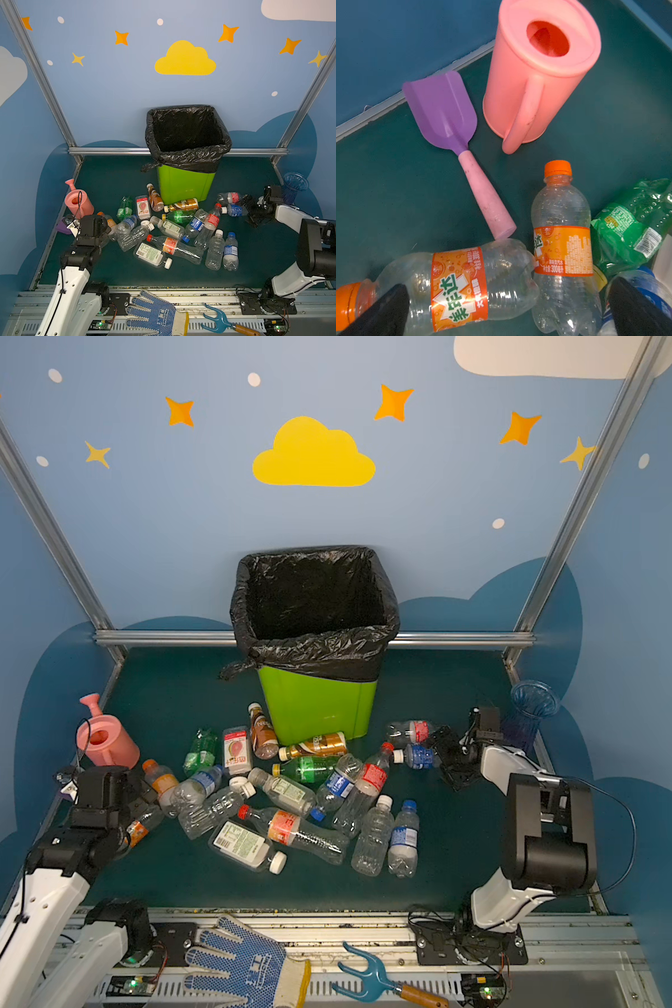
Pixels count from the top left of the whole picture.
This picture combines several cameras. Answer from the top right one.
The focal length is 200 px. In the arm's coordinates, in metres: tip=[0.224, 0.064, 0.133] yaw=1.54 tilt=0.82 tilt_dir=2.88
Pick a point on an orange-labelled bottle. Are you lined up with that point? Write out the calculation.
Orange-labelled bottle: pixel (459, 288)
Where the gripper would land if lowered vertically: (483, 277)
Gap right in the picture: about -0.018 m
Gap up in the picture: about -0.007 m
Picture right, in the arm's axes = (cos(yaw), sin(yaw)) = (cos(1.54), sin(1.54)) = (0.031, 1.000)
Picture up, in the arm's axes = (-sin(yaw), cos(yaw)) = (-1.000, 0.031)
Move = gap right * picture right + gap up * picture up = -0.018 * (0.031, 1.000) + (-0.007) * (-1.000, 0.031) = (0.006, -0.018) m
New position = tip + move = (0.224, 0.064) + (0.006, -0.018) = (0.230, 0.046) m
Length of the move = sqrt(0.006^2 + (-0.018)^2) = 0.019 m
Lined up (within 0.02 m)? 0.019 < 0.02, so yes
